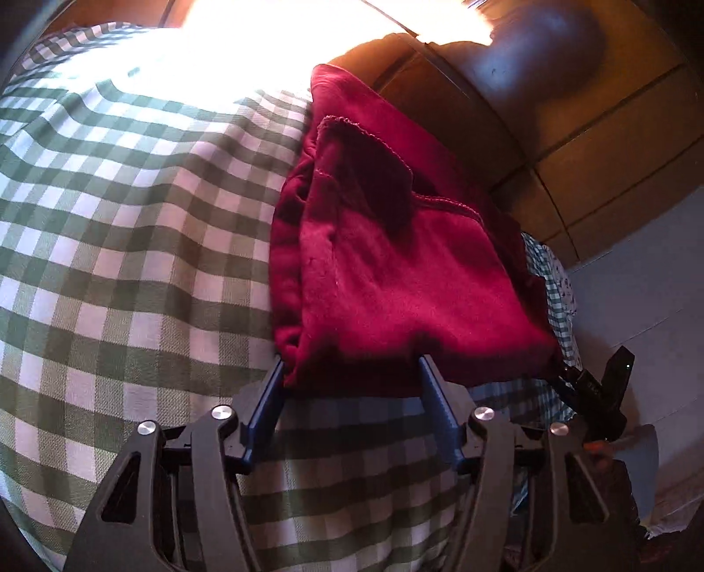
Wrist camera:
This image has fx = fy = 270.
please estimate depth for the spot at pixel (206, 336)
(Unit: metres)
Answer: 0.112 m from the camera.
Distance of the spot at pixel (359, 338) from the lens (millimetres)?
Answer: 113 mm, roughly.
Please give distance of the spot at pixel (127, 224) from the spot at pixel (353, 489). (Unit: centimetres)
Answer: Best guess: 19.2 cm.
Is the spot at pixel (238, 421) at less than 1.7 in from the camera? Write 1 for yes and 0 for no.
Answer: 0
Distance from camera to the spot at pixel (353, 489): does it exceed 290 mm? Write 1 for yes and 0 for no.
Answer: 0
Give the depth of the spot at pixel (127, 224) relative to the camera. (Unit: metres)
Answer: Close to 0.103 m.
